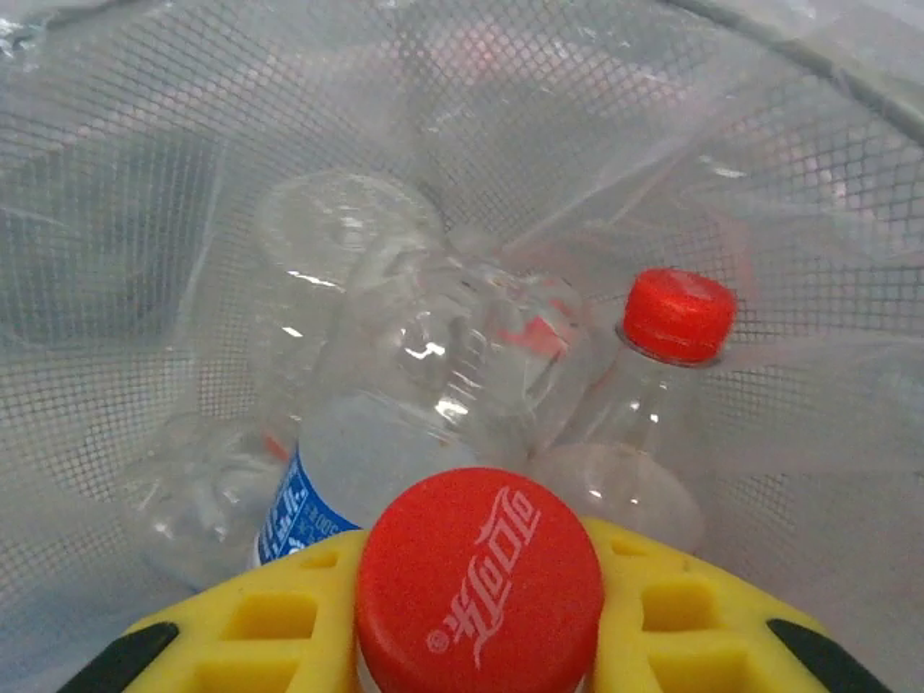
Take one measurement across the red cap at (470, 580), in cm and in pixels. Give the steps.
True size ≈ 2.8 cm
Endpoints: (358, 580), (601, 580)
Size in pixels = 601 − 358 = 243 px
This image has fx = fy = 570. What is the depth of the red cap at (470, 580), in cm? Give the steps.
Depth = focal length × true size / size in pixels = 570 × 2.8 / 243 = 6.6 cm
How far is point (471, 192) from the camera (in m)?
0.18
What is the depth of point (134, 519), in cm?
20.4
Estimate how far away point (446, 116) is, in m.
0.17
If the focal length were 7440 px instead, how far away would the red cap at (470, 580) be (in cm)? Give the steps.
Depth = focal length × true size / size in pixels = 7440 × 2.8 / 243 = 85.7 cm
